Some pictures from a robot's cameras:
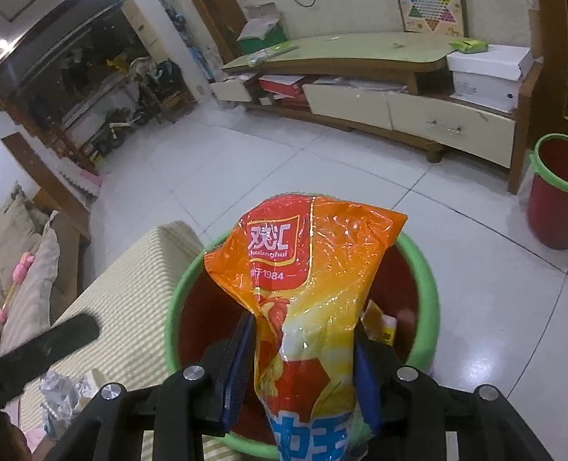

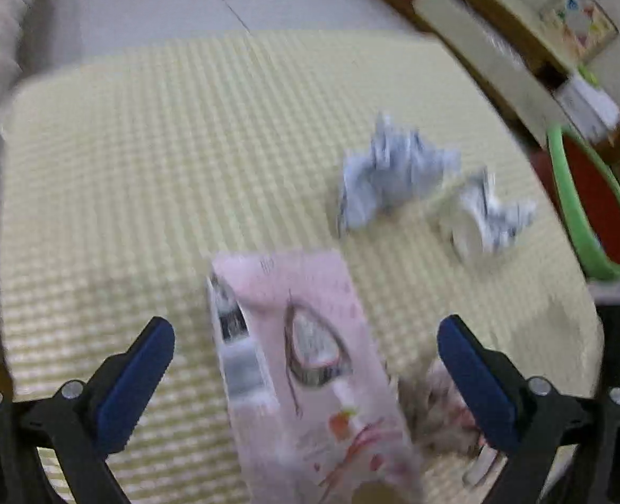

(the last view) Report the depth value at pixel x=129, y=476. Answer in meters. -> 0.13 metres
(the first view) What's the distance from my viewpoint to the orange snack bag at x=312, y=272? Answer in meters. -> 0.11 metres
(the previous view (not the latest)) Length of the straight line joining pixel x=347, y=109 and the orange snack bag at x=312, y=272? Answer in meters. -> 1.14 metres
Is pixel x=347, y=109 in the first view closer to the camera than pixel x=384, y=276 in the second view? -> Nope
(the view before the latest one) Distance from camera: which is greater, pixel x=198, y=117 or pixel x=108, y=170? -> Pixel x=108, y=170
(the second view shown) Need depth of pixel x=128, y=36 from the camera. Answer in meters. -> 0.78 metres
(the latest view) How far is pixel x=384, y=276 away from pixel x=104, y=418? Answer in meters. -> 0.18 metres
